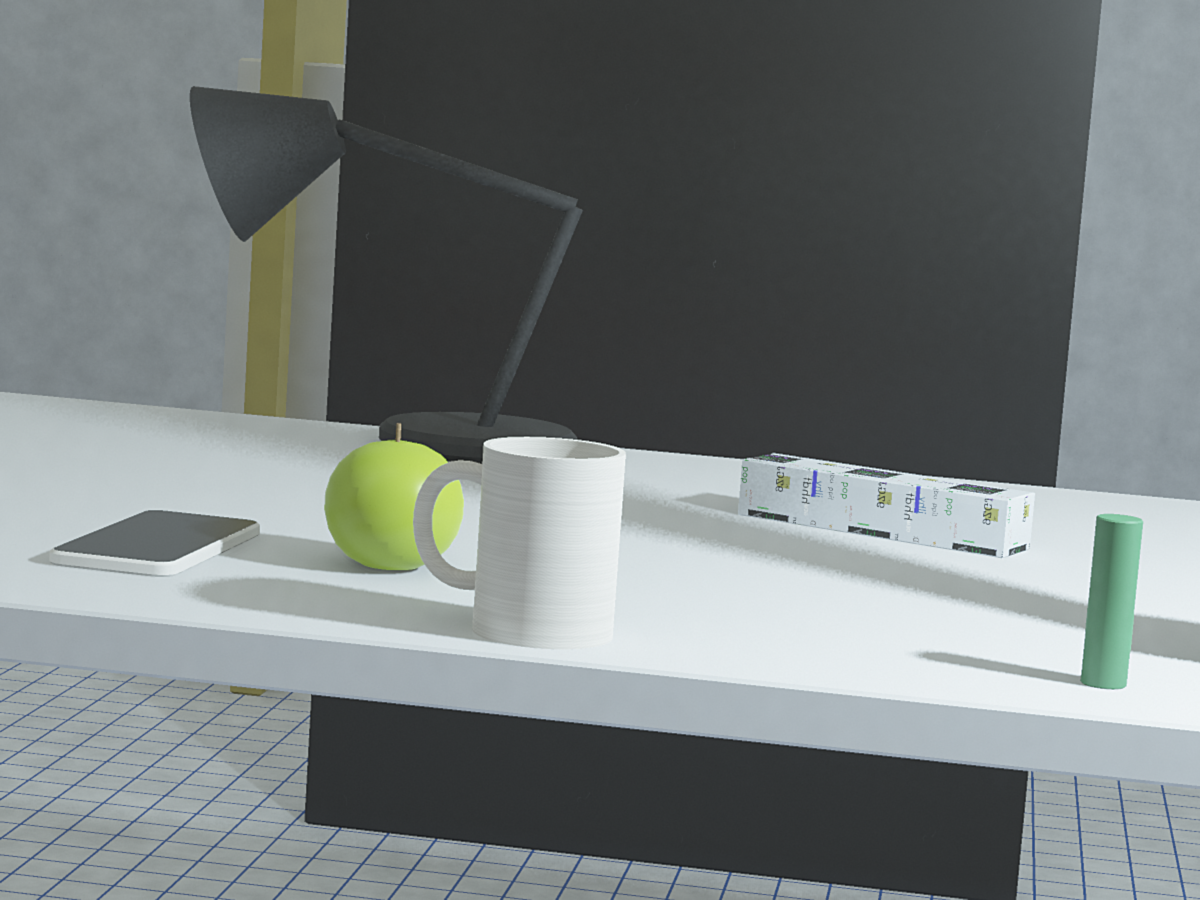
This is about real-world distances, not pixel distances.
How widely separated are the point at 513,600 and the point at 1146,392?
3.458 m

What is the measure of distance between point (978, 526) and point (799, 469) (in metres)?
0.128

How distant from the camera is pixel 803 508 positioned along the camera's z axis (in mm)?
1690

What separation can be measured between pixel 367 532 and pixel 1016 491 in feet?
1.493

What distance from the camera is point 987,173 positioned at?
111.14 inches

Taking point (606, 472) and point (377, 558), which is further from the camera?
point (377, 558)

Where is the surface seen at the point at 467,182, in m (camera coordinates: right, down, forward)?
(-0.148, -0.298, 2.914)

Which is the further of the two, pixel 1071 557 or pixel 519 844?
pixel 519 844

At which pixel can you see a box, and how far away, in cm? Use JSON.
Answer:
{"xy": [887, 504], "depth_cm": 165.9}

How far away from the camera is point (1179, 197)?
453.9cm

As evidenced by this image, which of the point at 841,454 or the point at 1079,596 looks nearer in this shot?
the point at 1079,596

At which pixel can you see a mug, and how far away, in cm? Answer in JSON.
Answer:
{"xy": [536, 540], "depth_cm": 127.6}

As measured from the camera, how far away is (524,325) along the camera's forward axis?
190.5cm

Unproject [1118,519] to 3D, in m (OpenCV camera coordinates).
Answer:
(0.252, 0.034, 1.272)

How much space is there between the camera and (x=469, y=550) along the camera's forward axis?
1.527 metres

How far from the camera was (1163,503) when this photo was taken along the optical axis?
1.894m

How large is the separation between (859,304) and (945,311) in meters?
0.094

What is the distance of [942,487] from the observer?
1.648m

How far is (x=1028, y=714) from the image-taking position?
122.7 cm
